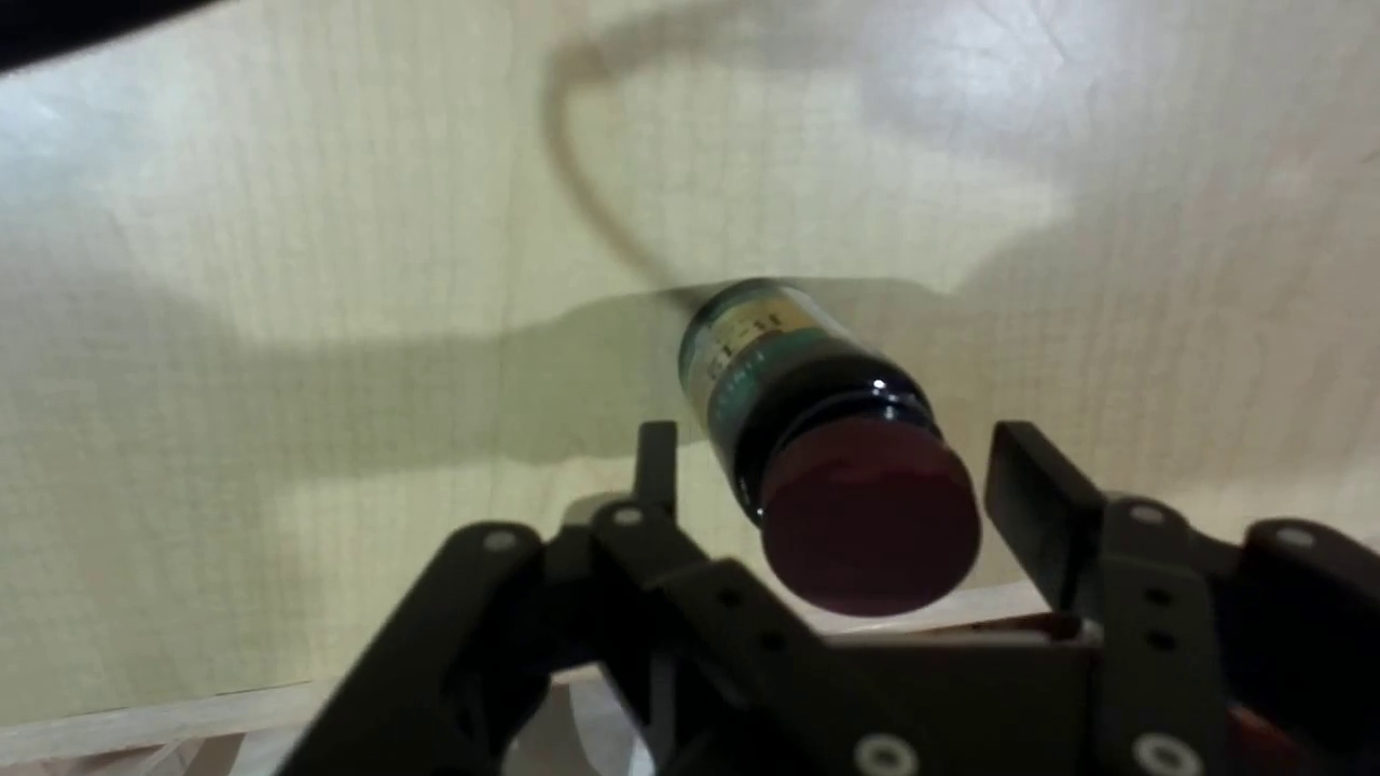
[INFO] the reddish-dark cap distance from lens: 14.8 cm.
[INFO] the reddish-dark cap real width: 4.0 cm.
